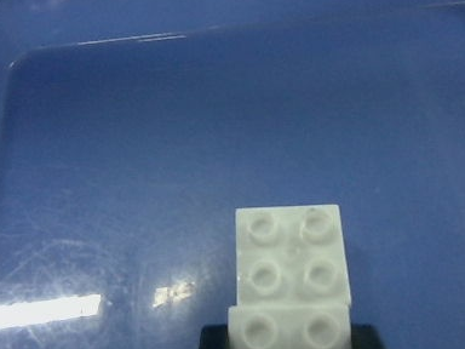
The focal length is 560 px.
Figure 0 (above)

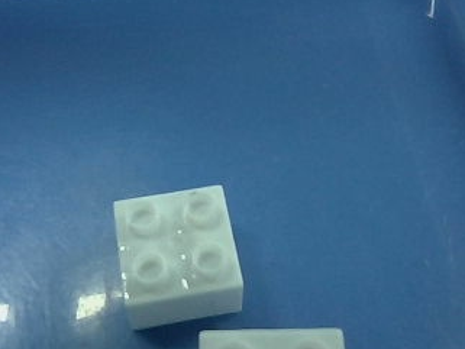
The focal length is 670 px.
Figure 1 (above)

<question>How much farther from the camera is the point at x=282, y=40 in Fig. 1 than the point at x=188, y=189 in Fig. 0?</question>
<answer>5.1 centimetres</answer>
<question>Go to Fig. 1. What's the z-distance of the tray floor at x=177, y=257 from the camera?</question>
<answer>18.5 centimetres</answer>
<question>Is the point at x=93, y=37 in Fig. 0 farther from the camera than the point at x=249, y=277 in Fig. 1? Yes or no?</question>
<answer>yes</answer>
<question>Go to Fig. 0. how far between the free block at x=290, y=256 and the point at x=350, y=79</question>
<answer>9.3 centimetres</answer>
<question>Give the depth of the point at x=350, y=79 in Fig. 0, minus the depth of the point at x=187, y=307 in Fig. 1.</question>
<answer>4.1 centimetres</answer>
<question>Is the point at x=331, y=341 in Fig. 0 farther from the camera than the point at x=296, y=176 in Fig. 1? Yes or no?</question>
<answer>no</answer>
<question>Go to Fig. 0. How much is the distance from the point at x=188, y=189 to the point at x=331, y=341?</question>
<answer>8.0 centimetres</answer>
